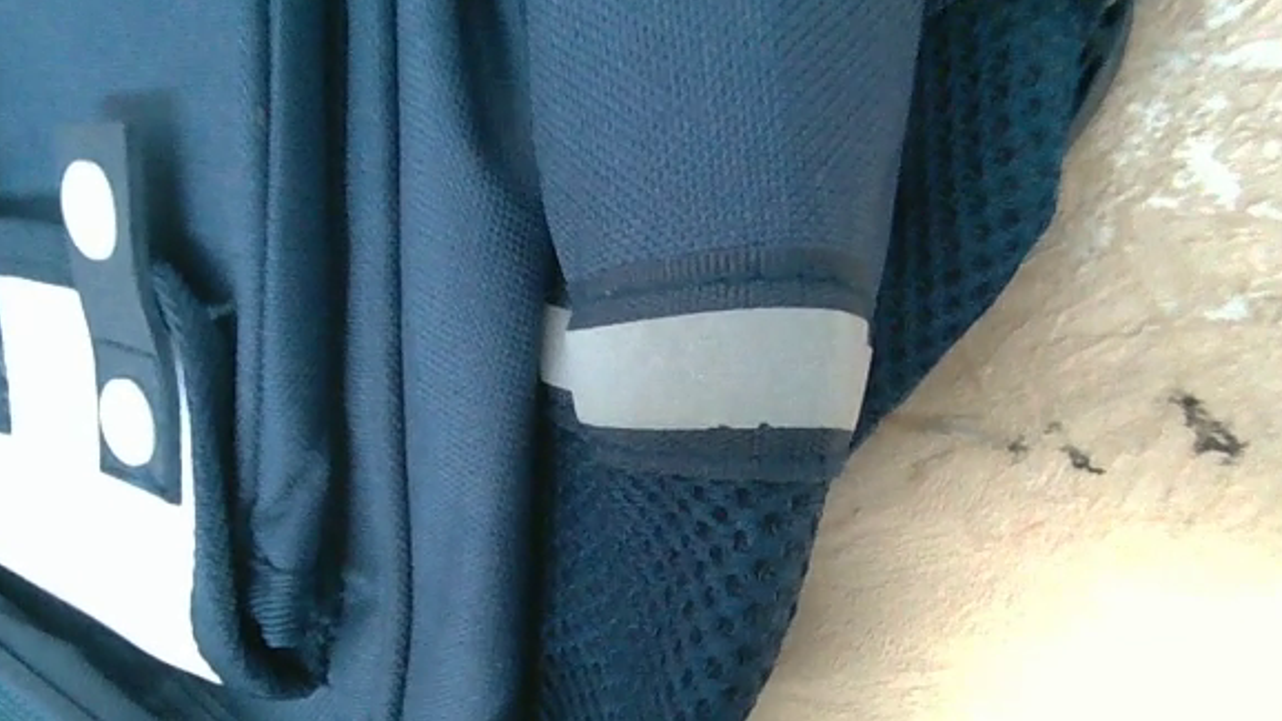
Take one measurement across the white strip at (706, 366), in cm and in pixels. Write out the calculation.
Physical size ≈ 1.1 cm
Edges: (706, 429), (707, 314)
Apparent size = sqrt((707 - 706)^2 + (429 - 314)^2) = 115 px
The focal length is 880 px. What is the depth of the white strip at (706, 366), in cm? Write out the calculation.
Distance = focal length * physical size / apparent size = 880 * 1.1 / 115 = 8.4 cm
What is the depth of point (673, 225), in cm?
8.0
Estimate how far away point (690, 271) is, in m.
0.08
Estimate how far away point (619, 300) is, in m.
0.09
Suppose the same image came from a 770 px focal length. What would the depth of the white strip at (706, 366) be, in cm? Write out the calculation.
Distance = focal length * physical size / apparent size = 770 * 1.1 / 115 = 7.4 cm
